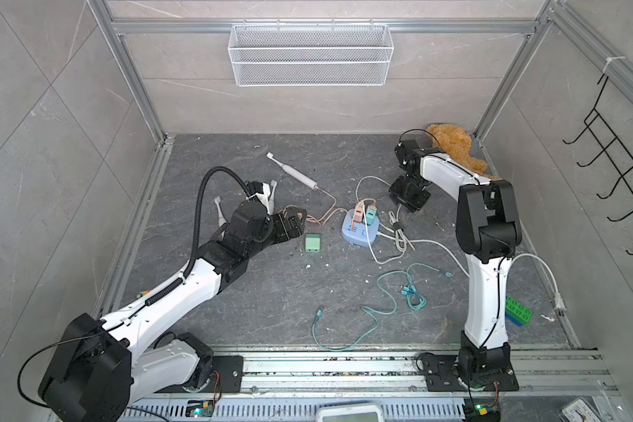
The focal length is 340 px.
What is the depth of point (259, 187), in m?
0.752
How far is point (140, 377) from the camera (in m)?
0.492
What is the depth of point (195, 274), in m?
0.551
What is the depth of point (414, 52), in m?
1.020
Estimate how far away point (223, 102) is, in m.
1.164
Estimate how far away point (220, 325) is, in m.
0.823
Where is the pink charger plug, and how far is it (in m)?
(358, 212), 0.936 m
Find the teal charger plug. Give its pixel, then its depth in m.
(371, 211), 0.936 m
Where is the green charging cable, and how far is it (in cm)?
(434, 267), 91.3 cm
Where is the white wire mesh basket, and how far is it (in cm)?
(331, 59), 90.0 cm
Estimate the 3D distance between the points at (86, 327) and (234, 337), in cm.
44.4
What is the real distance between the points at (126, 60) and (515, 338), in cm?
128.1
